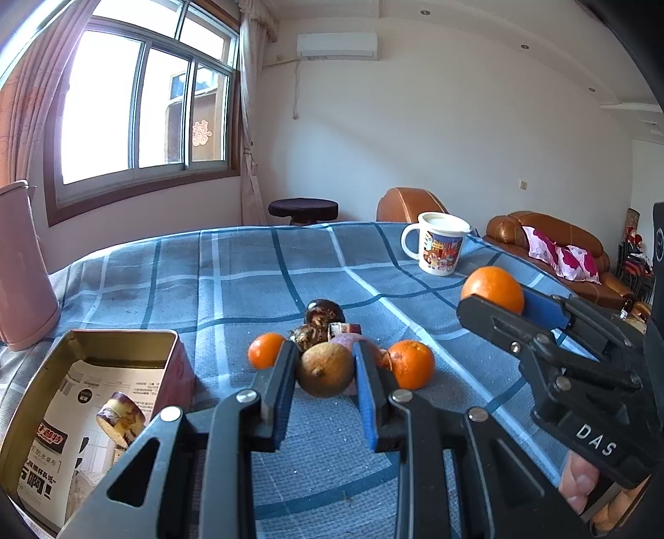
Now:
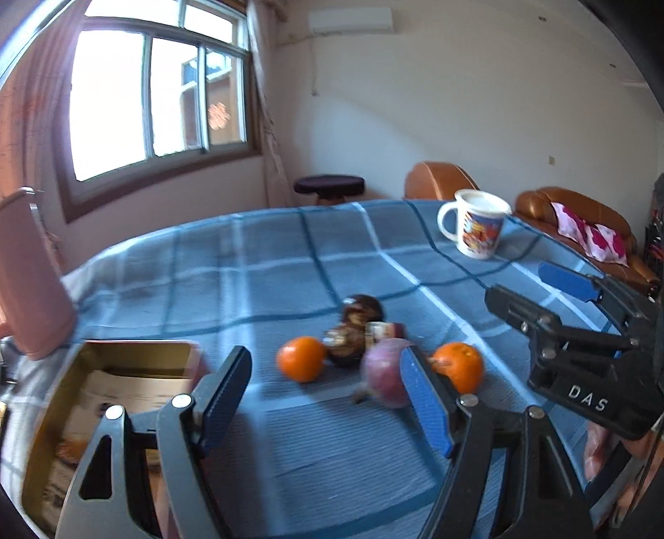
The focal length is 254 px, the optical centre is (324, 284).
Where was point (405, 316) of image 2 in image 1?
[364, 322]
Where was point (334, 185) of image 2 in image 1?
[308, 208]
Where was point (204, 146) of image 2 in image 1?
[185, 162]
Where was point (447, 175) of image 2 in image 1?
[417, 200]
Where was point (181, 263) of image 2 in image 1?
[162, 270]
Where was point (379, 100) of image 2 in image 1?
[357, 126]
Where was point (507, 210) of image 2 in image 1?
[467, 229]
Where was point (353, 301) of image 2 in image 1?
[315, 304]
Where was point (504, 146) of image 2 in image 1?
[477, 173]
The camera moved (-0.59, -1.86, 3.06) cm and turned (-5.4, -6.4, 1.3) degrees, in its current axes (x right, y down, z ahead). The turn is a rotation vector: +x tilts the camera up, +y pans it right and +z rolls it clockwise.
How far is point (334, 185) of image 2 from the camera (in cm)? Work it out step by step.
In image 1: (308, 208)
Lens distortion: small
Without the rotation = (308, 208) rotated by (5.4, 6.4, -1.3) degrees = (334, 181)
Shift in y = 181 - 185 = -4 px, too small to triangulate
Depth ≈ 188.8 cm
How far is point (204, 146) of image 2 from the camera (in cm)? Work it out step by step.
In image 1: (185, 162)
Lens distortion: too large to triangulate
Depth ≈ 144.7 cm
